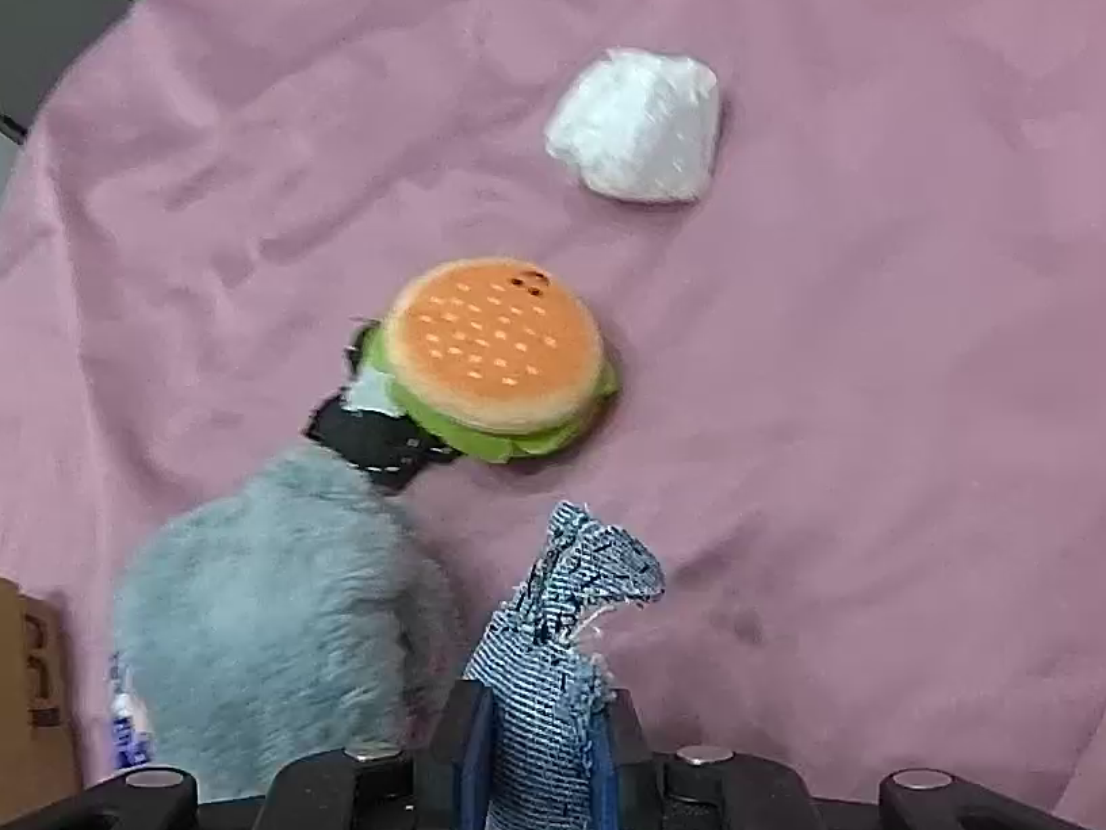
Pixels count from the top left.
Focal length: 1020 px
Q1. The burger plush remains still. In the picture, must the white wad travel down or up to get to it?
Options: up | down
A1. down

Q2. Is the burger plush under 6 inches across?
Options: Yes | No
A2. Yes

